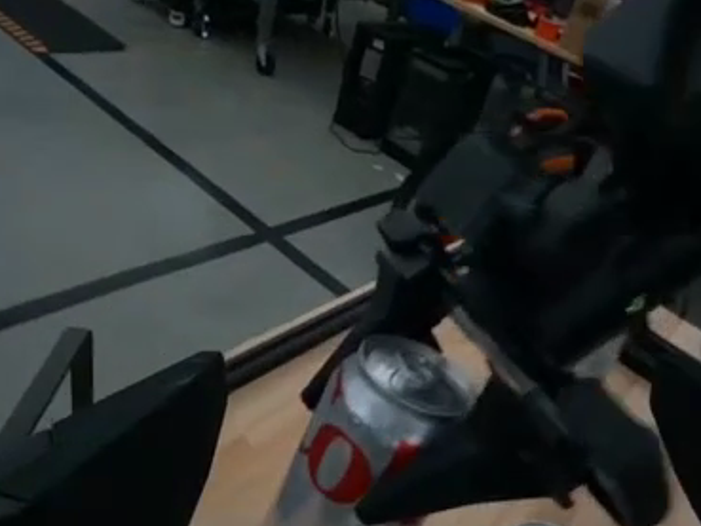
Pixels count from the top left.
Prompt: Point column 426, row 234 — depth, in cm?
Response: 29.0 cm.

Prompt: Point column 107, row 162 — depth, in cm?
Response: 238.1 cm.

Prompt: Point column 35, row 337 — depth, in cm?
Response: 161.7 cm.

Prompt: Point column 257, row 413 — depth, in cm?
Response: 51.3 cm.

